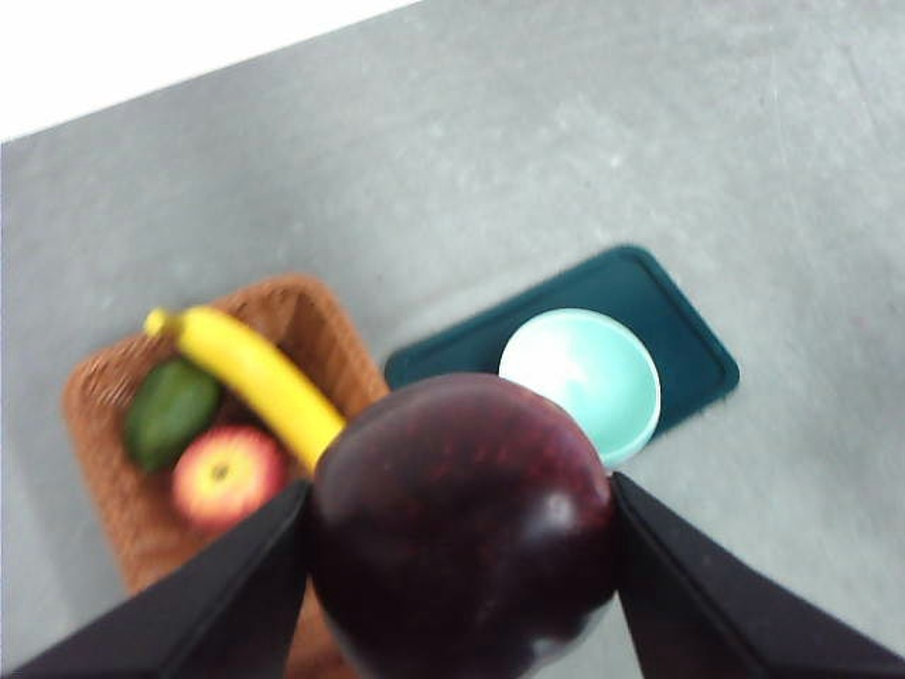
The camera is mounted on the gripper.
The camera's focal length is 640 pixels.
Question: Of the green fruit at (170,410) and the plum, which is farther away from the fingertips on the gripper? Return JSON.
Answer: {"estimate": "green fruit"}

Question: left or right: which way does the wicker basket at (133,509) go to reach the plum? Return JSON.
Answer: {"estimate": "right"}

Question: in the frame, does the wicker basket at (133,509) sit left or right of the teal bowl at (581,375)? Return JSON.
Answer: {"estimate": "left"}

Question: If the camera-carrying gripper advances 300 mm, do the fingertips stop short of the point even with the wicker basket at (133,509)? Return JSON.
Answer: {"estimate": false}

